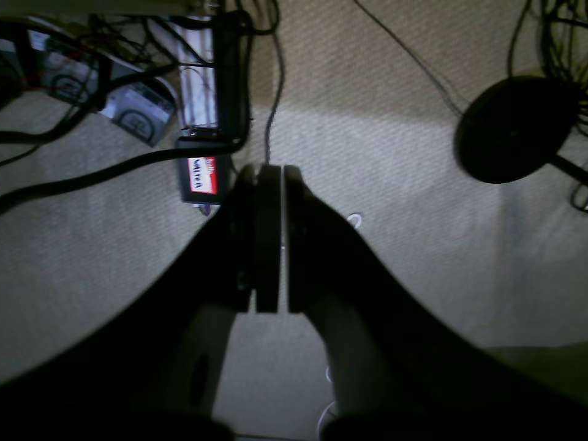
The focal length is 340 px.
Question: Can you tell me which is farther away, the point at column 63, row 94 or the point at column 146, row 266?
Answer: the point at column 146, row 266

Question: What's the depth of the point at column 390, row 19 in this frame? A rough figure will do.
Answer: 0.56 metres

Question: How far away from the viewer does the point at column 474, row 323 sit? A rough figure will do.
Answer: 0.98 metres

